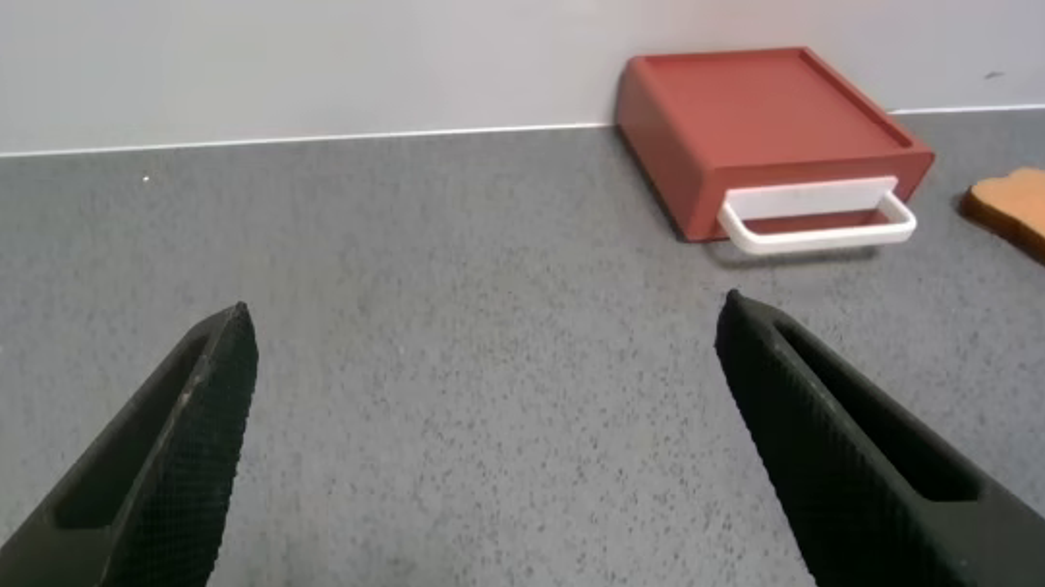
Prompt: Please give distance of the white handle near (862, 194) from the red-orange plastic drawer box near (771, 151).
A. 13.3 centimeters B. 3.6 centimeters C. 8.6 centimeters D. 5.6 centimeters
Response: C.

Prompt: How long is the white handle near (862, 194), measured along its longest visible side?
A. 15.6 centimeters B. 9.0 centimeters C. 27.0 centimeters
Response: A.

